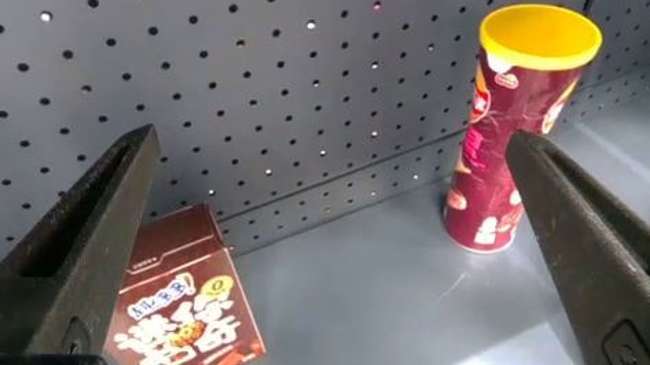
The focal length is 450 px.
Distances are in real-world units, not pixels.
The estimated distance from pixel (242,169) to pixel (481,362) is 23.8 cm.
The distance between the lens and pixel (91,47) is 24.9 cm.
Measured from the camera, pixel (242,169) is 36.5 cm away.
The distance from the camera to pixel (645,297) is 7.7 cm.
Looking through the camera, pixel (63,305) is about 7.2 cm away.
